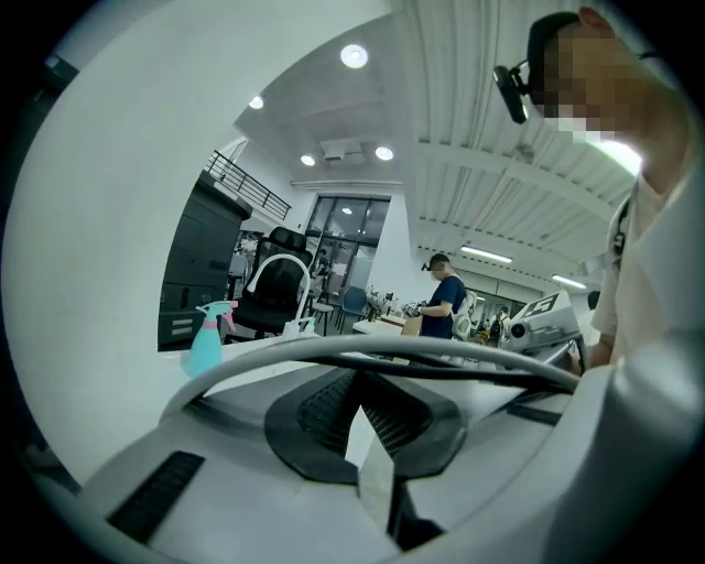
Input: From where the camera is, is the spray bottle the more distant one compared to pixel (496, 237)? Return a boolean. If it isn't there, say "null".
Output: False
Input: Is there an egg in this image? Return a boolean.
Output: False
